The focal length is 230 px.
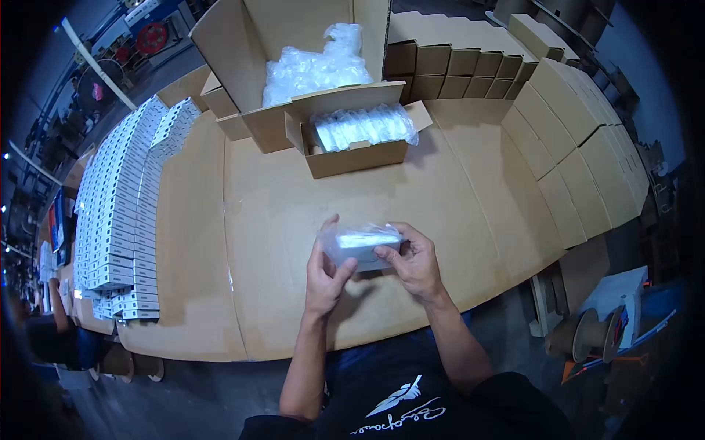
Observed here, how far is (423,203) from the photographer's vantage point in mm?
478

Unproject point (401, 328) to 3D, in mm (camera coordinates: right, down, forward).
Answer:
(107, 213, 400)

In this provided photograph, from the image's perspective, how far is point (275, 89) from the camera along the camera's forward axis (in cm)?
49.7

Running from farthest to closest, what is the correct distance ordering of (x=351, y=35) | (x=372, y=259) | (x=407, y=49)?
(x=351, y=35), (x=407, y=49), (x=372, y=259)

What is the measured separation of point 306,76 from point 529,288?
5.046ft

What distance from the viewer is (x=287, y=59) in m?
0.51

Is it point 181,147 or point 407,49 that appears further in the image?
point 181,147

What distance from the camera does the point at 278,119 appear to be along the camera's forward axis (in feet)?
1.36

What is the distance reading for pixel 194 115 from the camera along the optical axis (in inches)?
23.19

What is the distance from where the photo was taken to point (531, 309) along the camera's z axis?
1007mm

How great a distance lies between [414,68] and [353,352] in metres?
0.69

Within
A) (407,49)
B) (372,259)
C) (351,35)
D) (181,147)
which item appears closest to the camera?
(372,259)

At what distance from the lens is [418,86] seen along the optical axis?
1.677 feet

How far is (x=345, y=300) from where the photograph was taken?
1.392ft

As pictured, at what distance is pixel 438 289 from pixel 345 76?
53.8 centimetres

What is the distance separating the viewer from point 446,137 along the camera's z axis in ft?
1.77

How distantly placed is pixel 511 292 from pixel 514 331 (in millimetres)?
318

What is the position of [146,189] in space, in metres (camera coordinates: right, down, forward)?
(-0.605, -0.095, 0.477)

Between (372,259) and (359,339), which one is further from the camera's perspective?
(359,339)

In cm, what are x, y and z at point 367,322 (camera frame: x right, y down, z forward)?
(3.8, 19.6, 40.5)

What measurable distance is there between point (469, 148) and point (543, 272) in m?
1.11

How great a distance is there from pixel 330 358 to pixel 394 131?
0.51 metres

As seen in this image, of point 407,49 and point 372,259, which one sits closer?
point 372,259
